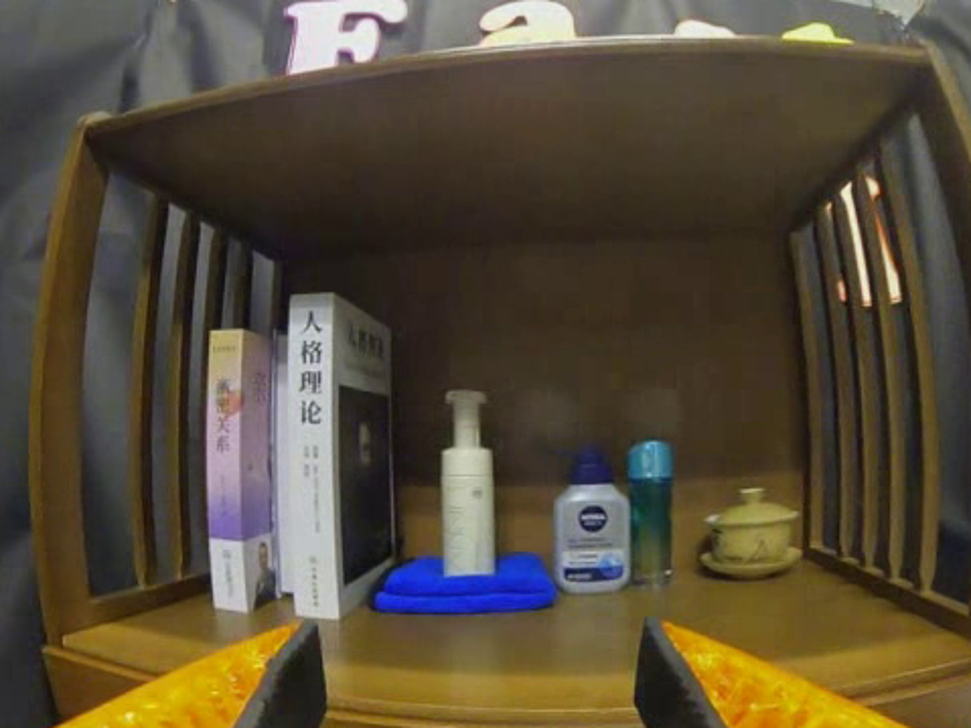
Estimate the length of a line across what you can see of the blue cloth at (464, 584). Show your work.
Physical size: about 12.8 cm
Endpoints: (381, 586), (551, 582)
Size in pixels = sqrt((551 - 381)^2 + (586 - 582)^2) = 170 px
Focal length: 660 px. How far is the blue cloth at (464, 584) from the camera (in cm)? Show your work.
Depth = focal length * physical size / size in pixels = 660 * 12.8 / 170 = 49.7 cm
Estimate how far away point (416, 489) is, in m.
0.641
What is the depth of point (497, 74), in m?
0.359
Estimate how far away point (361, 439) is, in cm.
51.8
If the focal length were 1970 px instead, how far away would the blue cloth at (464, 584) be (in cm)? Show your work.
Depth = focal length * physical size / size in pixels = 1970 * 12.8 / 170 = 148.3 cm
